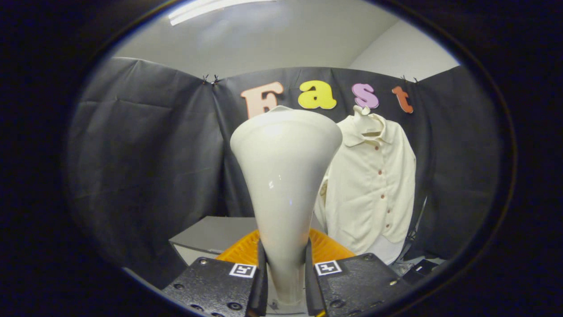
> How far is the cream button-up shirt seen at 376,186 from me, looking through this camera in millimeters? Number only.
408
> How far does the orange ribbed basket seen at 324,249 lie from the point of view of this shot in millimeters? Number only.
85
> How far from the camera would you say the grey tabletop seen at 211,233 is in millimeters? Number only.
406
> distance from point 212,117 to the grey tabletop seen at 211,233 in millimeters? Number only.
663
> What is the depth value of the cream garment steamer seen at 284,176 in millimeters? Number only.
92
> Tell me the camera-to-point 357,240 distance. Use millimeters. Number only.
370
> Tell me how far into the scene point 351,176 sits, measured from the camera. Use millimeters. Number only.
424
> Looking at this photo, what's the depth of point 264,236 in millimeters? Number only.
95
